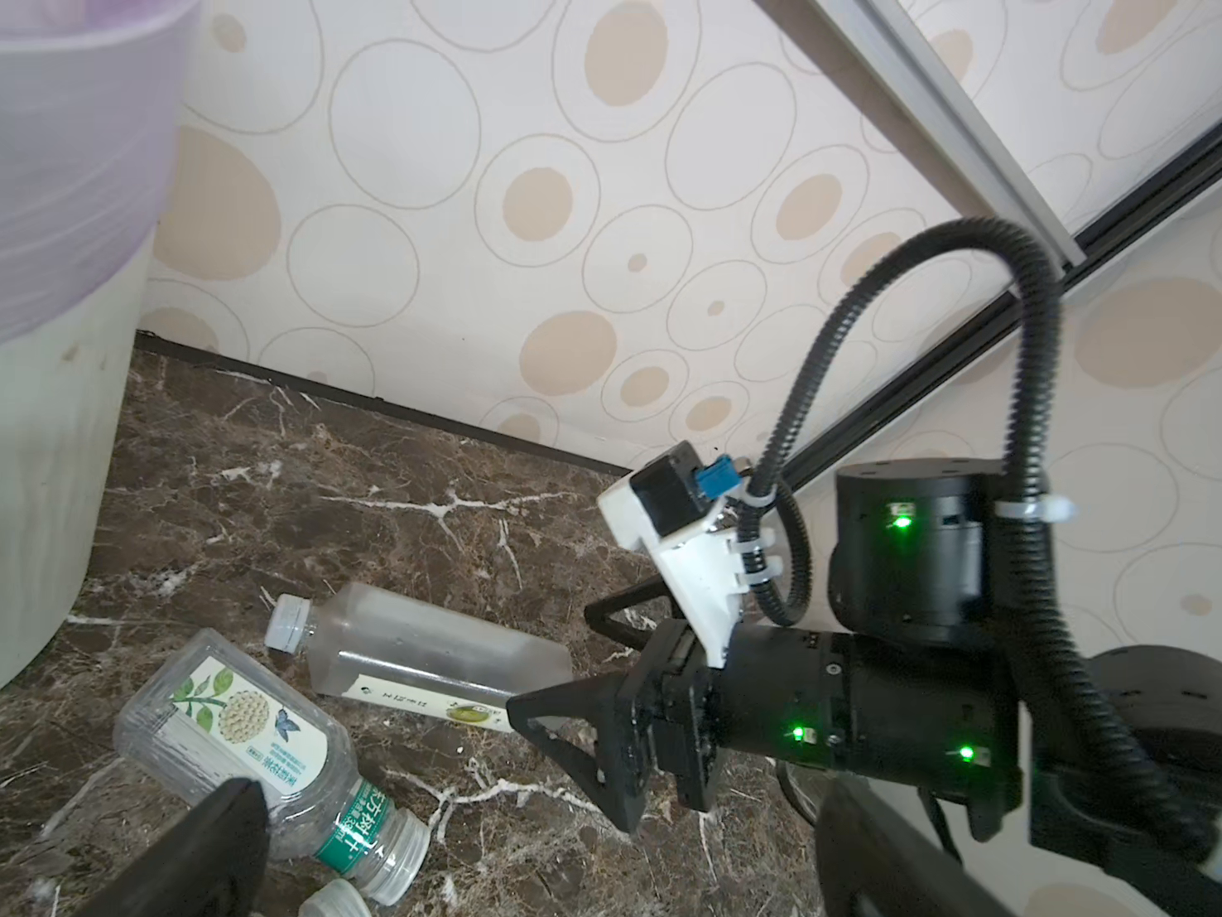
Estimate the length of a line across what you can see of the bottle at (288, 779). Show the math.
Real span ≈ 16.0 cm
Edge pixels: (149, 680), (417, 871)
Span in pixels = sqrt((417 - 149)^2 + (871 - 680)^2) = 329 px
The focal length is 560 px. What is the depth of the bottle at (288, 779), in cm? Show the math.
Depth = focal length * real span / span in pixels = 560 * 16.0 / 329 = 27.2 cm
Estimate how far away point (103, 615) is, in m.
0.314
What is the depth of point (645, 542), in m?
0.253
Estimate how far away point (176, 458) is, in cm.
38.9
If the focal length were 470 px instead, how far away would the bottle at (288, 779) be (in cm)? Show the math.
Depth = focal length * real span / span in pixels = 470 * 16.0 / 329 = 22.9 cm
